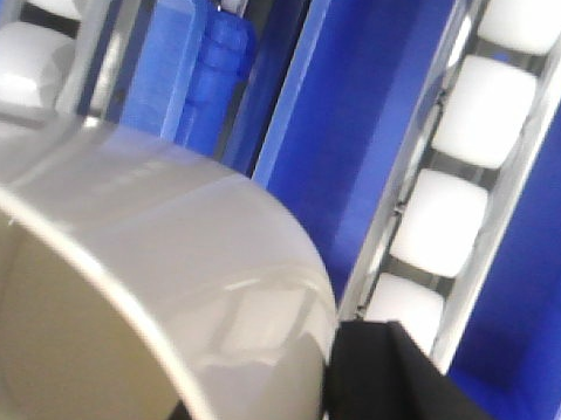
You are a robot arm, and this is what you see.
1. In this picture, how far from the camera is pixel (513, 116) in inches?
Pixel (513, 116) sits about 7.1 inches away.
2. I'd like the distance from the camera to pixel (457, 67). Measure in inches.
7.5 inches or so.
3. Is pixel (367, 180) further back in the scene than pixel (97, 412)?
Yep.
